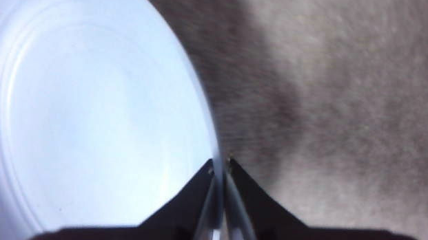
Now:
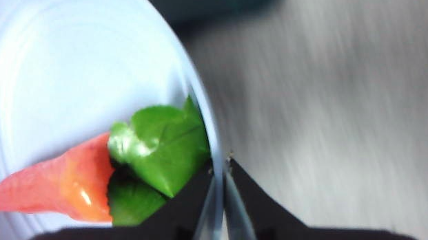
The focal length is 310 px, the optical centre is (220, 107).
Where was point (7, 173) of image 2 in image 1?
out of view
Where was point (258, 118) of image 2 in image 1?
[255, 13]
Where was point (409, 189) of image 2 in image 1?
out of view
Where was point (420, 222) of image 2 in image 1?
out of view
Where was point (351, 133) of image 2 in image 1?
[382, 21]
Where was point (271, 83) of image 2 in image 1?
out of view
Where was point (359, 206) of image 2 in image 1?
[385, 125]
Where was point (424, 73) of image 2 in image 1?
out of view
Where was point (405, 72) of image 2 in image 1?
out of view
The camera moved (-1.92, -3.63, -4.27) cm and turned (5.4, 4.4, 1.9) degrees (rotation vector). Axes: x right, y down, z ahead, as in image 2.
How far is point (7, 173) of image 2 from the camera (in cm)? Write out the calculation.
In image 1: out of view, so can't triangulate
Depth ≈ 19.7 cm
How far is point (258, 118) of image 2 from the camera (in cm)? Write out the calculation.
In image 1: (255, 13)
Lens distortion: small
Without the rotation = (255, 13) rotated by (-5.4, -4.4, -1.9) degrees = (228, 44)
Parallax in y = 44 - 118 = -74 px
Pixels from centre = 44 - 107 = -63 px
Depth = (focal length × move down - pixels from centre × move ahead) / parallax = (310 × (-3.63) - (-63) × (-4.27)) / (-74) = (-1125.3 - 269.01) / (-74) = -1394.31 / (-74) = 18.8 cm
